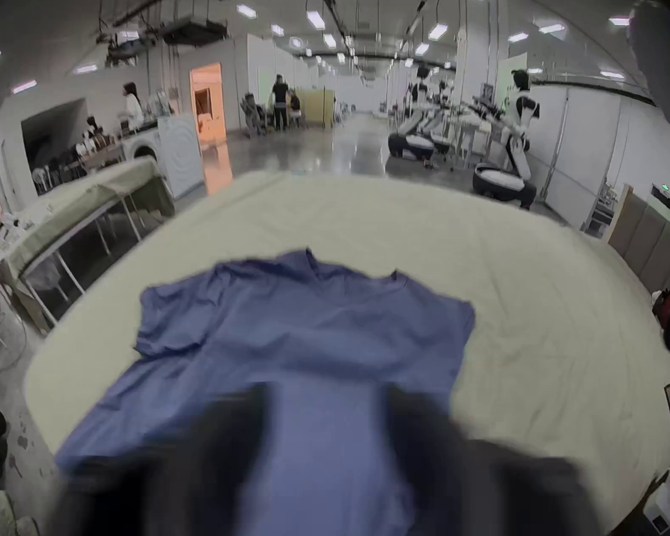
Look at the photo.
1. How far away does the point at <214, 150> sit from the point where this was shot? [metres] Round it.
4.2 meters.
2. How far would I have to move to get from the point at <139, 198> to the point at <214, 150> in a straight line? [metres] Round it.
3.5 meters.
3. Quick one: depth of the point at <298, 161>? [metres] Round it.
3.2 meters.
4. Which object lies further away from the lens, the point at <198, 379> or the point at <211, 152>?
The point at <211, 152>.
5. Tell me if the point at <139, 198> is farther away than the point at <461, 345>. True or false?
True.
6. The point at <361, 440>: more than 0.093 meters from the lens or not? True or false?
True.
